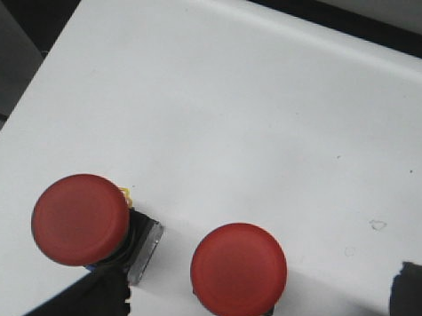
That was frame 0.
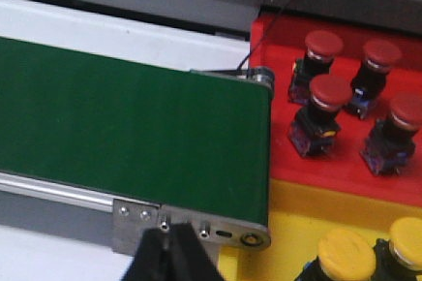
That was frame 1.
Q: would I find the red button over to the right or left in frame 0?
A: left
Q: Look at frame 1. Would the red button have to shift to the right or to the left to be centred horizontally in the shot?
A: left
